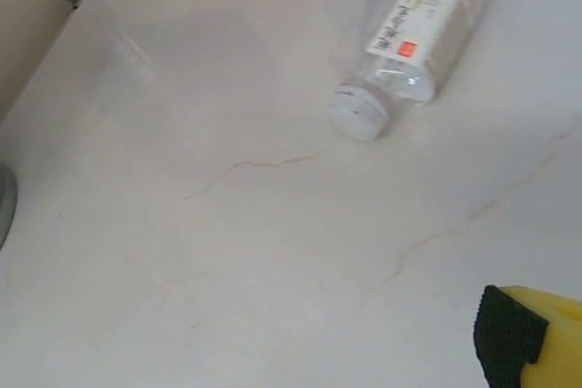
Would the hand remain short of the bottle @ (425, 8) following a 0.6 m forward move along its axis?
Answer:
No.
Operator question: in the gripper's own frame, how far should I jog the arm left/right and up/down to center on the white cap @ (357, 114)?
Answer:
0.089 m to the right and 0.076 m down.
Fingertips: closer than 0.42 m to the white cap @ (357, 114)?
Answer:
Yes.
